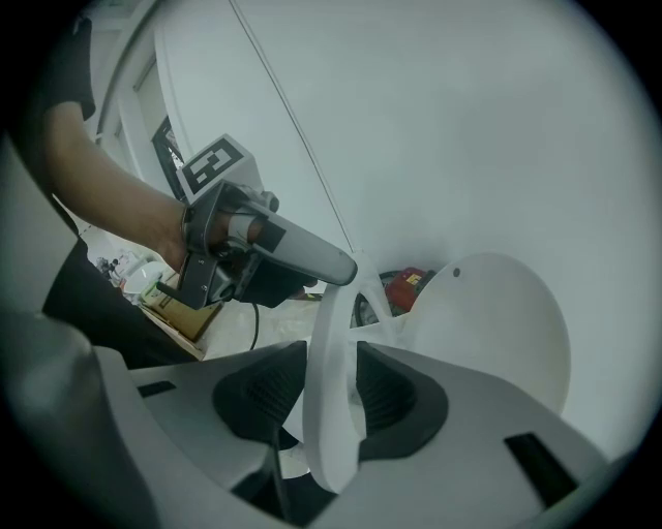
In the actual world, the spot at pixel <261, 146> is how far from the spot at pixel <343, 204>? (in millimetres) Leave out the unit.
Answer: 495
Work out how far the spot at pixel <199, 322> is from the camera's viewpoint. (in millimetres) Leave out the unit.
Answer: 1132
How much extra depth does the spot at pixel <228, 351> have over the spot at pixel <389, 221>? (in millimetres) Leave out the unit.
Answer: 242
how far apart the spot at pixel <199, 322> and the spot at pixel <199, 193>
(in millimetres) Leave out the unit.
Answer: 1631
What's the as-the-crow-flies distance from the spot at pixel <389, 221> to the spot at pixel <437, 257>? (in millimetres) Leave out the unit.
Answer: 364
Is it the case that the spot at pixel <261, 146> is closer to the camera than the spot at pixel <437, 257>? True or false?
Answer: true
